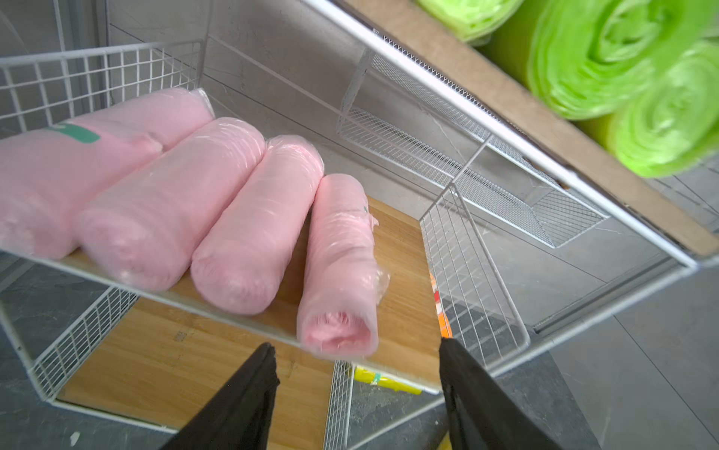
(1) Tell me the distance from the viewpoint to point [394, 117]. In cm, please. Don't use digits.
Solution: forty-three centimetres
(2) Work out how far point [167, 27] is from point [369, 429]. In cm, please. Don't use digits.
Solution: sixty-two centimetres
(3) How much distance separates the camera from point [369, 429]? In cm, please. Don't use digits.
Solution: thirty-seven centimetres
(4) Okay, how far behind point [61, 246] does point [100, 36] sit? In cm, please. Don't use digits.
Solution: twenty-four centimetres
